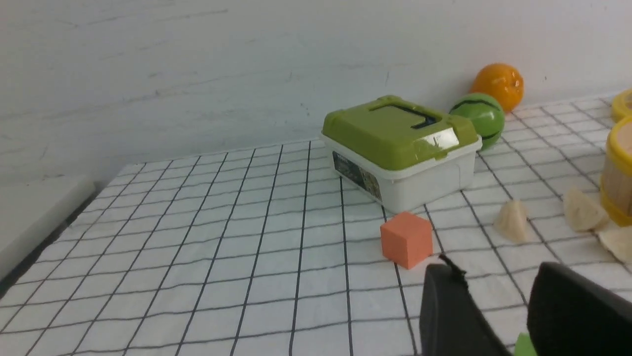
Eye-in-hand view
Need to know if the surface at <613, 274> is further from the camera than the surface at <183, 131>. Yes or no?
No
Tell me if the surface at <488, 48> is farther away than the surface at <516, 335>. Yes or no?
Yes
How much is the distance from the surface at <613, 274> to the surface at <183, 131>, in cm? No need to be exact.
64 centimetres
